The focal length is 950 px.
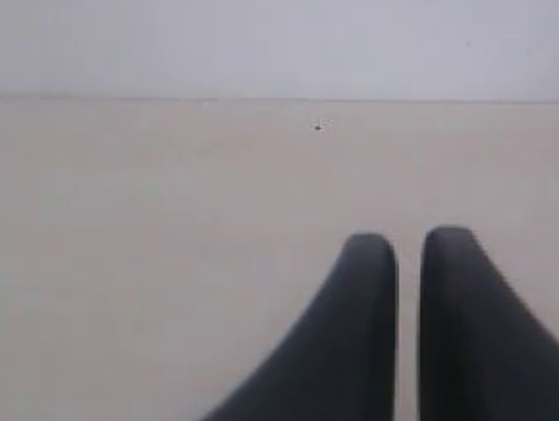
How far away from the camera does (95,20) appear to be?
0.690 m

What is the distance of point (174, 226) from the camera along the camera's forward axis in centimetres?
55.7

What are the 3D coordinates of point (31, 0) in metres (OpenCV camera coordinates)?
(-0.173, -0.148, 0.686)

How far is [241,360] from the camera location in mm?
455

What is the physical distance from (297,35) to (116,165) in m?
0.161

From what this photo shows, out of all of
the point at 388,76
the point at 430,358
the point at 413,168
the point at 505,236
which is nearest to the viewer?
the point at 430,358

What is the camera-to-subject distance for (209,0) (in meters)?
0.675

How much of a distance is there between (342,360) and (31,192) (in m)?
0.536

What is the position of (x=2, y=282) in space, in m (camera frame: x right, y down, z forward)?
(-0.138, 0.035, 0.518)

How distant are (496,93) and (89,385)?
38.1 centimetres

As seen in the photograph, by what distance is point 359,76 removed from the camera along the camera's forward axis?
69.5cm

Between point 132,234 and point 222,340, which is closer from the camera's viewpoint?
point 222,340

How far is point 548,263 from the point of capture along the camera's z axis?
50.8 cm

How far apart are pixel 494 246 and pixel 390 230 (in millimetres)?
60

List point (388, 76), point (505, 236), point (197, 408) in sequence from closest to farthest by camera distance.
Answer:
point (197, 408), point (505, 236), point (388, 76)

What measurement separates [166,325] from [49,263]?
0.088m

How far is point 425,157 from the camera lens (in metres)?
0.622

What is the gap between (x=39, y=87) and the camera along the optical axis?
0.722m

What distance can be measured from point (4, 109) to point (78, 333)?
28.0cm

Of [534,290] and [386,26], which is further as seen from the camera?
[386,26]

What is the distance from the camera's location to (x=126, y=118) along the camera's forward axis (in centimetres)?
68.8

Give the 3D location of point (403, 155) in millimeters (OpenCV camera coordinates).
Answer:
(82, -36, 625)

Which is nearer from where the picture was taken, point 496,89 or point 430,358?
point 430,358
